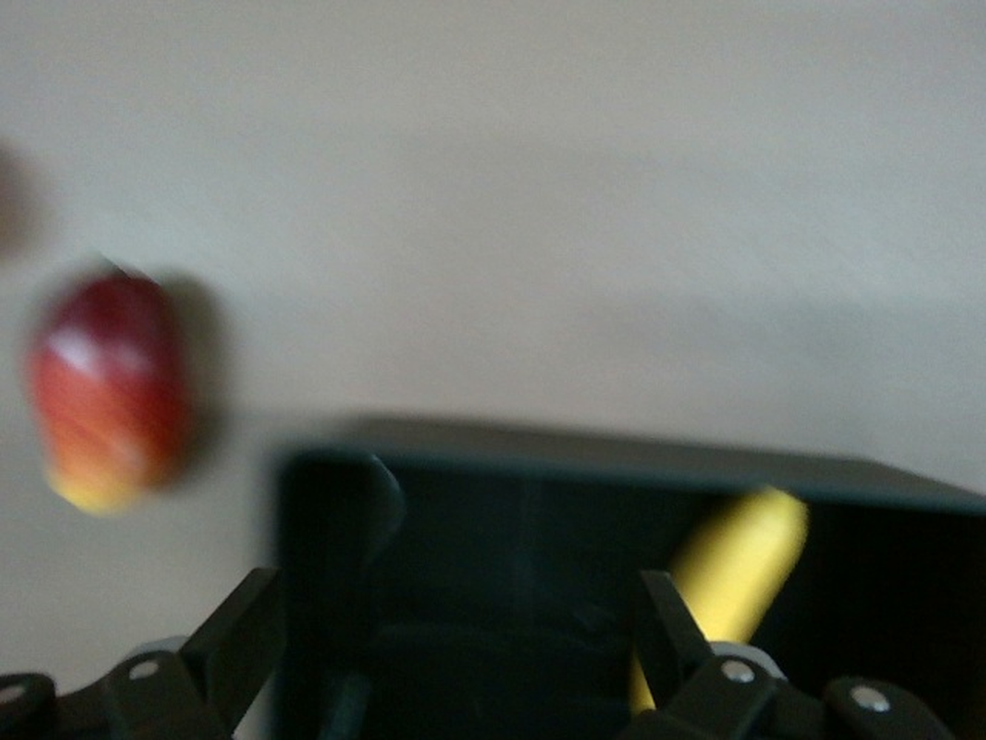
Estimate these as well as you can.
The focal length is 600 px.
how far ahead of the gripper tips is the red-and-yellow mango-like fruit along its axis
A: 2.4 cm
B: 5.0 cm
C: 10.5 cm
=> C
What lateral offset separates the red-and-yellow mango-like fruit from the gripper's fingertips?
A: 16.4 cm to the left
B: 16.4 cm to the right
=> A
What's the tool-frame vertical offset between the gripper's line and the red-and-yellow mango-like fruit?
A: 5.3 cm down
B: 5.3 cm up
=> B
